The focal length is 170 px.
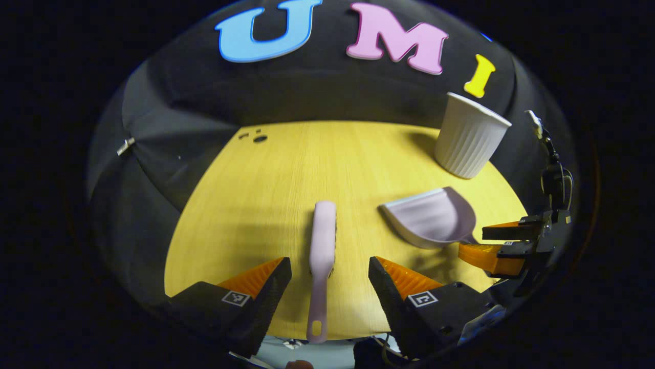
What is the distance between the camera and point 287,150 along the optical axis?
302mm

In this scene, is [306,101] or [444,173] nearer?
[444,173]

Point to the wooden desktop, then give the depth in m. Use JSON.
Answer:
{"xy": [266, 194], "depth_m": 0.227}

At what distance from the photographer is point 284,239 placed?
0.595 ft

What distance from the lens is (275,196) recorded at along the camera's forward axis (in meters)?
0.225

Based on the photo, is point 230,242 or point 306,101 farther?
point 306,101

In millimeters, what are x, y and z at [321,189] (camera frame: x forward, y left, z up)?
(230, 8, -5)

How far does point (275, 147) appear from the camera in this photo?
31.3 cm

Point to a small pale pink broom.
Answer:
(322, 256)

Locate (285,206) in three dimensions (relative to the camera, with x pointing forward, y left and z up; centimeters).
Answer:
(21.3, 5.7, -2.9)

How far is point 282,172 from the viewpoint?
0.846 feet

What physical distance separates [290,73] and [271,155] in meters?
0.246

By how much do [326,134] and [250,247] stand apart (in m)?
0.291

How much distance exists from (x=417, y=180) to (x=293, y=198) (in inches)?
7.89

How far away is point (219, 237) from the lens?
0.179m

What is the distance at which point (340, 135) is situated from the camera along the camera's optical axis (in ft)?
1.121

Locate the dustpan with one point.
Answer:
[430, 217]

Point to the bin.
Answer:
[468,139]

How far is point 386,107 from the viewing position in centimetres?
39.7

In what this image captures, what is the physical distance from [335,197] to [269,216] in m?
0.093

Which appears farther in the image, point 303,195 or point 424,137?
point 424,137
